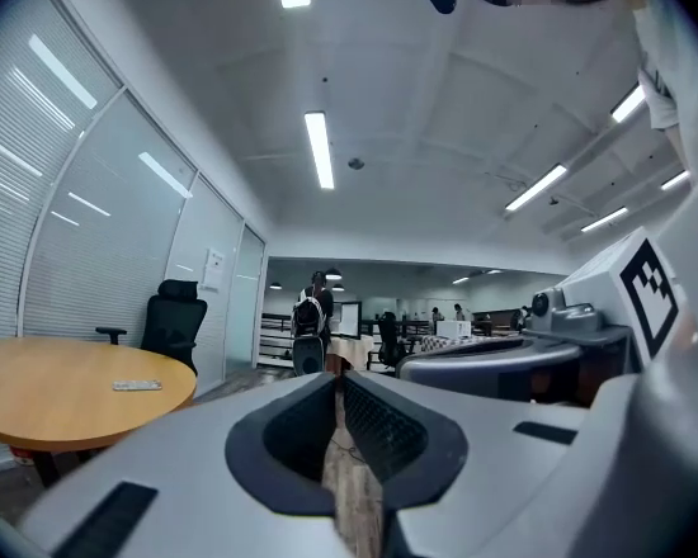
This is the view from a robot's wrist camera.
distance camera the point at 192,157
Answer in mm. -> approximately 1321 millimeters
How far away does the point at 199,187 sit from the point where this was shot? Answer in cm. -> approximately 154.7 centimeters
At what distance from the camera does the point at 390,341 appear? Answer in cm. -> approximately 272.9 centimeters
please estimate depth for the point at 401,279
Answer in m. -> approximately 5.294 meters
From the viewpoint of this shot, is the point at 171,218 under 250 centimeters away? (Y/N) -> Y
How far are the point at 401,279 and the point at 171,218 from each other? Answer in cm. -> approximately 507.9 centimeters
